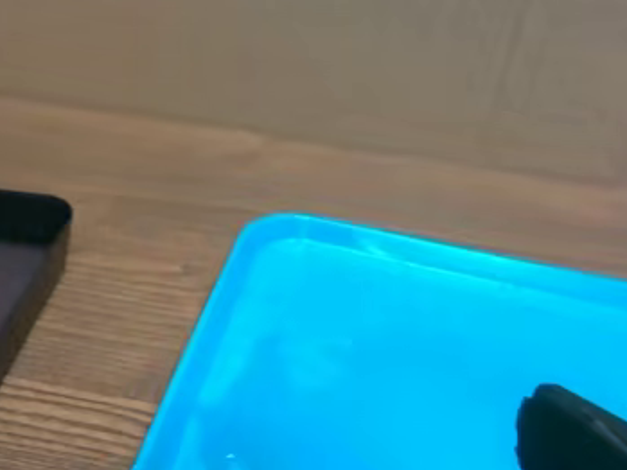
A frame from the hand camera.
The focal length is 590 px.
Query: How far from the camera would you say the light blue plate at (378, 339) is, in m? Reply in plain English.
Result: In camera coordinates, the light blue plate at (378, 339) has a depth of 0.356 m.
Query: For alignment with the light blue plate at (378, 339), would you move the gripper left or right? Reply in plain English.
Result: To bring the tool in line with the light blue plate at (378, 339), nudge it right.
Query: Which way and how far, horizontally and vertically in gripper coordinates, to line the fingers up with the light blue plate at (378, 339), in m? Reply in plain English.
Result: The in-plane displacement from the gripper axis to the light blue plate at (378, 339) amounts to 0.085 m to the right and 0.159 m down.
